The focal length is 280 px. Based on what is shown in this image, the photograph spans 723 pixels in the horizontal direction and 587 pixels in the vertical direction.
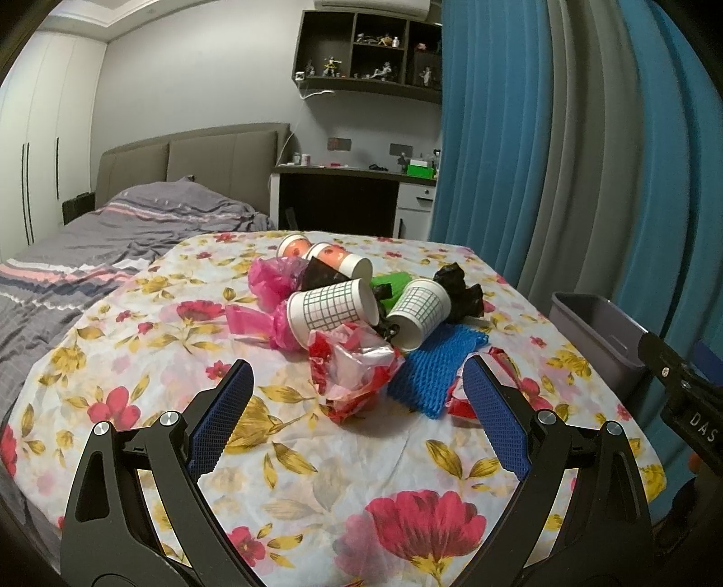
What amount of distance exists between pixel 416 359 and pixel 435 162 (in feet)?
5.540

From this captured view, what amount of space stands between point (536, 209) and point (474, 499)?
71.8 cm

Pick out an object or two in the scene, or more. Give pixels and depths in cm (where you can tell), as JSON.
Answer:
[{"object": "crinkled red wrapper", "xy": [352, 374], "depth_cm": 20.3}, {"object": "grid cup", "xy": [334, 306], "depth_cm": 26.2}, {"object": "blue mesh", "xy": [438, 370]}]

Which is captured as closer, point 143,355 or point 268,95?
point 143,355

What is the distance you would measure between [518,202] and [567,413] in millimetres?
651

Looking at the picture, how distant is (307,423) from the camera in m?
0.212

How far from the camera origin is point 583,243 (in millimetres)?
493

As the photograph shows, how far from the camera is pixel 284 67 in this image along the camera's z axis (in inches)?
58.55

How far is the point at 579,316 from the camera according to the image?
45.3cm

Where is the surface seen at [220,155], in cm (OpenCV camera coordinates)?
(-93.1, -89.9, 153.7)

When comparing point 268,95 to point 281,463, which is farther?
point 268,95

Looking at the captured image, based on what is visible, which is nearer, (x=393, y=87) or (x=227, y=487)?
(x=227, y=487)

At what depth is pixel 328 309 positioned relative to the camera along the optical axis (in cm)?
26.3

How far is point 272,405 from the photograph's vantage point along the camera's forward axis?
0.223m

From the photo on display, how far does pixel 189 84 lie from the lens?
1421mm

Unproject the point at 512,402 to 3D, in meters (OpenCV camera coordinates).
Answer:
(0.052, 0.039, 0.076)

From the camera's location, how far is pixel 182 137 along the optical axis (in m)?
1.535

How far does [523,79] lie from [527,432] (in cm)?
98.6
